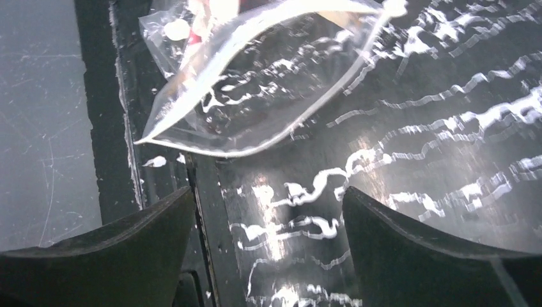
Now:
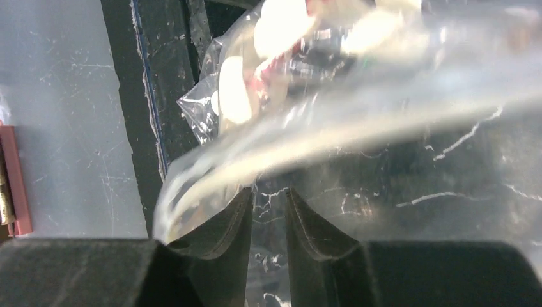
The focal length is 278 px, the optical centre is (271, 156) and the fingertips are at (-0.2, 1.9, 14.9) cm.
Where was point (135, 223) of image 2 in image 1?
[83, 199]
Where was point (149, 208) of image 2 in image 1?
[105, 177]
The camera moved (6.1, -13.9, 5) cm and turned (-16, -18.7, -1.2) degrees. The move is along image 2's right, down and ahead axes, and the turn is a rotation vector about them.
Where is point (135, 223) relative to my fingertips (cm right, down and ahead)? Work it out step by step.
Match in image 1: (83, 199)
Lens distortion: small
Without the rotation = (83, 199) rotated by (16, 18.7, 1.2) degrees = (195, 117)
Shift in y = 117 − 223 = -106 px
Pixels from centre = 117 − 156 = -39 px
Depth = (focal length × move down − pixels from centre × move ahead) / shift = (278 × (-13.9) − (-39) × 5) / (-106) = (-3864.2 − (-195)) / (-106) = -3669.2 / (-106) = 34.6 cm
Right of the camera ≈ -17.1 cm
Down from the camera ≈ 8.4 cm
From the fingertips = (right, down, depth) − fingertips = (-17.1, 8.4, 34.6) − (-0.2, 1.9, 14.9) = (-16.9, 6.5, 19.7) cm
Would the fingertips close on that exact spot? no
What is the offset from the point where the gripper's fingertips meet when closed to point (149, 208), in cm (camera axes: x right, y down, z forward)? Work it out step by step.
Match in image 1: (105, 177)
Lens distortion: small
Without the rotation = (105, 177) rotated by (16, 18.7, 1.2) degrees = (210, 98)
Shift in y = 98 − 208 = -110 px
Pixels from centre = 98 − 156 = -58 px
Depth = (focal length × move down − pixels from centre × move ahead) / shift = (278 × (-13.9) − (-58) × 5) / (-110) = (-3864.2 − (-290)) / (-110) = -3574.2 / (-110) = 32.5 cm
Right of the camera = (x − centre x) × depth / focal length = (149 − 271) × 32.5 / 278 = -14.3 cm
Down from the camera = (y − centre y) × depth / focal length = (208 − 156) × 32.5 / 278 = 6.1 cm
From the fingertips = (right, down, depth) − fingertips = (-14.3, 6.1, 32.5) − (-0.2, 1.9, 14.9) = (-14.1, 4.2, 17.6) cm
Would the fingertips close on that exact spot? no
